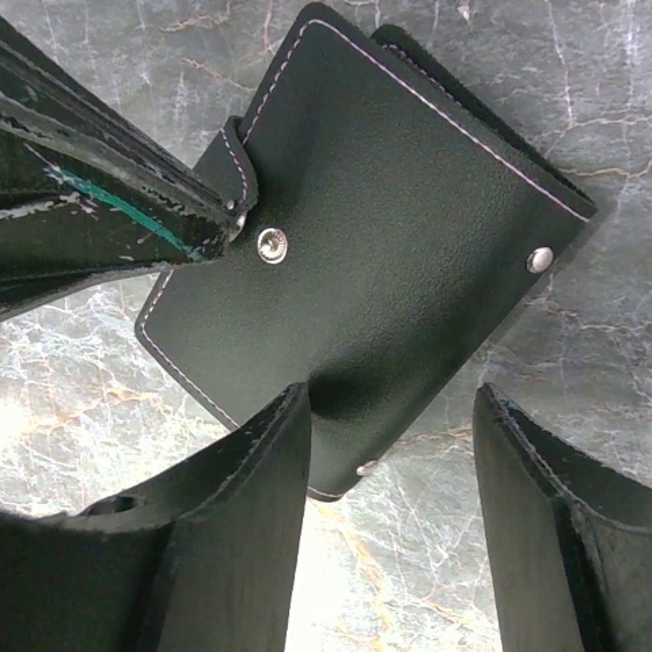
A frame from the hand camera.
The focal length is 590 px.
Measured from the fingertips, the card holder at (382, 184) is 5.2cm away.
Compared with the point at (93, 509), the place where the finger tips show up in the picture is higher.
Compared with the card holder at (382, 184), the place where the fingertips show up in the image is lower.
